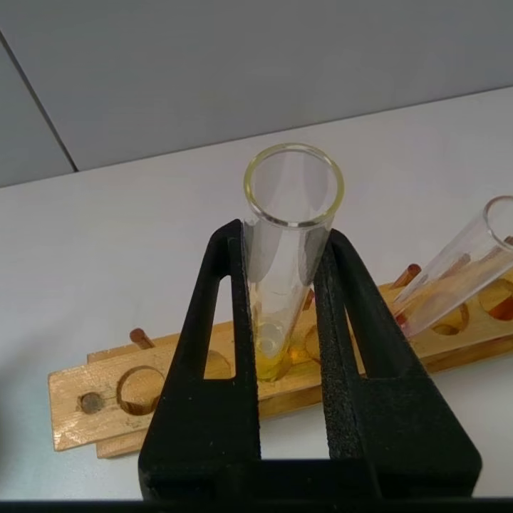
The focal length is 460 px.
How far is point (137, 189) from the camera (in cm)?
36.9
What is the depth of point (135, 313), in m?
0.320
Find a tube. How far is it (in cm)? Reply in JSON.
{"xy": [484, 251], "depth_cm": 13.4}
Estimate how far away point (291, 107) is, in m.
0.368
